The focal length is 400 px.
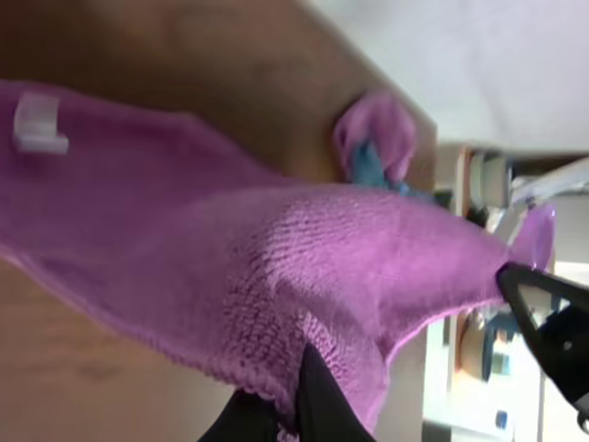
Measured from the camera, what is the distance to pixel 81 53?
0.232 meters

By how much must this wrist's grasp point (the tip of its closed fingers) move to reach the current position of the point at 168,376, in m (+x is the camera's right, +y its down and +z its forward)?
(-0.092, 0.083, 0.201)

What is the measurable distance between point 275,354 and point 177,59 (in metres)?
0.270

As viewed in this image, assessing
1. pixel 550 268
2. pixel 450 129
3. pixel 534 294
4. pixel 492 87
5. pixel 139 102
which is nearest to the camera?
pixel 139 102

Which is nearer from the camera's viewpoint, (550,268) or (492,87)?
(492,87)

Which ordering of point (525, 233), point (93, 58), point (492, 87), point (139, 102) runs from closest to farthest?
1. point (93, 58)
2. point (139, 102)
3. point (492, 87)
4. point (525, 233)

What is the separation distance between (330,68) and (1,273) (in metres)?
0.415

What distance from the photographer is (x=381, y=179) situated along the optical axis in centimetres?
56.8

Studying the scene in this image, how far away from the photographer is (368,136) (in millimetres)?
544

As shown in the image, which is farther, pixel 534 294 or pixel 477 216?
pixel 477 216

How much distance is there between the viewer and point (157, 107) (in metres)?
0.279

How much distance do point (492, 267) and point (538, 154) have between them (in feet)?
4.175

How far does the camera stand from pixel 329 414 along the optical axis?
6.1 cm

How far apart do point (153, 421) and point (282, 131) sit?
0.285m

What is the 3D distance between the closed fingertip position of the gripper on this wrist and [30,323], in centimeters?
18.5

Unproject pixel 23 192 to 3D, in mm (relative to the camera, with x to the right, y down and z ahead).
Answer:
(-142, -15, 205)

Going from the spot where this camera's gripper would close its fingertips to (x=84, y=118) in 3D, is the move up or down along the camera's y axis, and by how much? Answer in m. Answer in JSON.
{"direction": "up", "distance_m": 0.095}

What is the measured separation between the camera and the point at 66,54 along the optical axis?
224mm

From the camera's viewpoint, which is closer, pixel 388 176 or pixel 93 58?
pixel 93 58

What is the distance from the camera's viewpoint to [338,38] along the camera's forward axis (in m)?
0.512

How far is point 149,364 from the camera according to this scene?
0.920 feet

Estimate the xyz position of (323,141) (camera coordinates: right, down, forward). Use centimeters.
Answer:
(3.5, -9.6, 48.7)

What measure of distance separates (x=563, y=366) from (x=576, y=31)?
1.676ft

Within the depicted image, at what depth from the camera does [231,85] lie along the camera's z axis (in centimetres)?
34.3

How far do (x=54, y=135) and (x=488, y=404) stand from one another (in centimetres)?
396.1

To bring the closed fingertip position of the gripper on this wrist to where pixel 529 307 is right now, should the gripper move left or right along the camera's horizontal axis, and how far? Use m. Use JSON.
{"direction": "right", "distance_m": 0.169}

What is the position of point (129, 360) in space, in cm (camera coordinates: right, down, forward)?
(-11.2, 9.5, 26.7)
